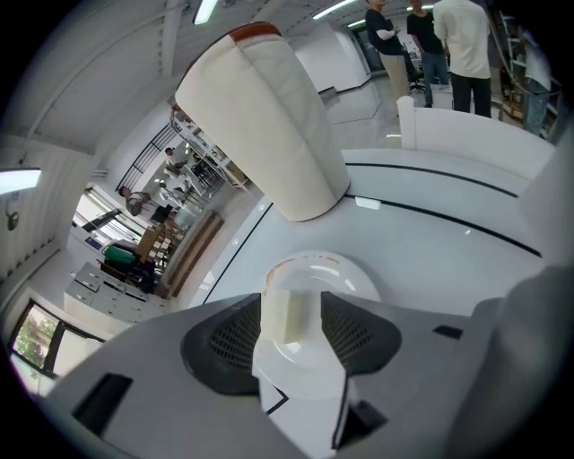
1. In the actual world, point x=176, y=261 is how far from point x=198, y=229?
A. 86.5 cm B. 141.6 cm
A
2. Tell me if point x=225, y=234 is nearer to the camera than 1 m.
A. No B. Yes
A
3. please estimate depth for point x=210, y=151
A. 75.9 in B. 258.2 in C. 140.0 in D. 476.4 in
A
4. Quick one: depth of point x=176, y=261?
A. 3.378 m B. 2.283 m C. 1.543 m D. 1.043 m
B
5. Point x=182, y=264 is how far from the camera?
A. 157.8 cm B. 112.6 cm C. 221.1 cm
C
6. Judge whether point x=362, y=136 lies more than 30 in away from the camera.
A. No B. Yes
B
